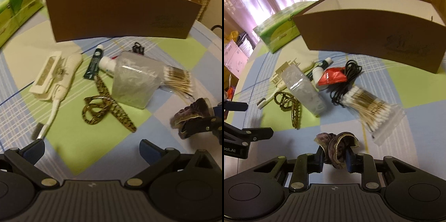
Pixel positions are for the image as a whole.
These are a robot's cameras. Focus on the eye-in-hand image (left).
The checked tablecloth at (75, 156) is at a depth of 0.195 m.
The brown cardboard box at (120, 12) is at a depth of 0.244 m.
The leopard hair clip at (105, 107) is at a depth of 0.220 m.
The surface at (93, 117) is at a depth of 0.213 m.
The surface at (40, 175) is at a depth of 0.064 m.
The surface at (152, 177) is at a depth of 0.067 m.
